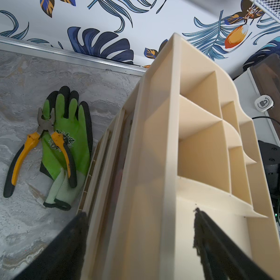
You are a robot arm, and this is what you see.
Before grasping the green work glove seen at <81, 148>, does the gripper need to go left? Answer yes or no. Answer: Yes.
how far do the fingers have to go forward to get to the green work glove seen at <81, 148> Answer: 0.215 m.
